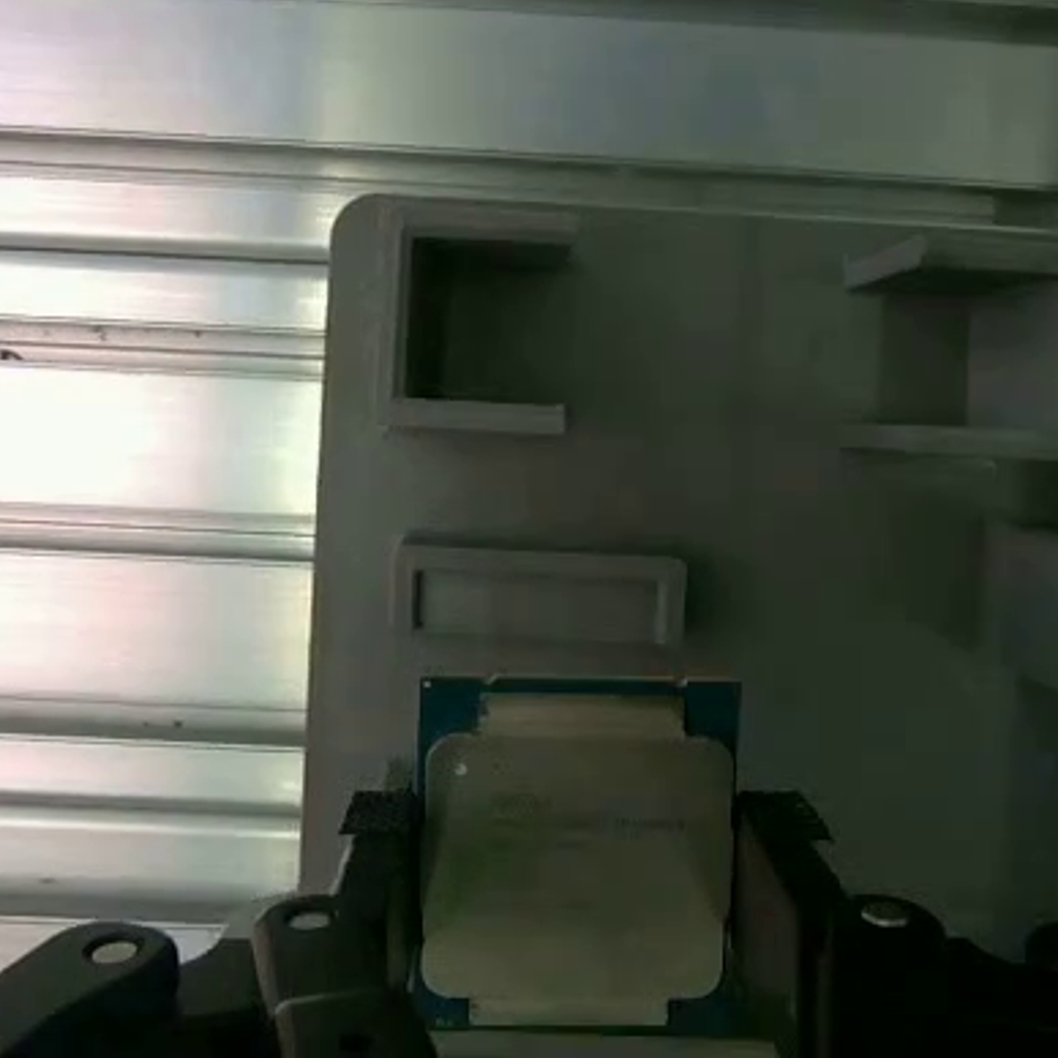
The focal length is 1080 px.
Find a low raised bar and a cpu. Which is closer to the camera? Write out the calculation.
Low raised bar: at (541, 598), depth: about 21.2 cm
Cpu: at (573, 868), depth: about 14.2 cm
Depths: 14.2 < 21.2
Closer to the camera: cpu
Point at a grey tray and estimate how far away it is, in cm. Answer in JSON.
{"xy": [813, 598], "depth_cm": 22.6}
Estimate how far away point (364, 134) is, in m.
0.228
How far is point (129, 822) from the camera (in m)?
0.230
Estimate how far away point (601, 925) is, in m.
0.143
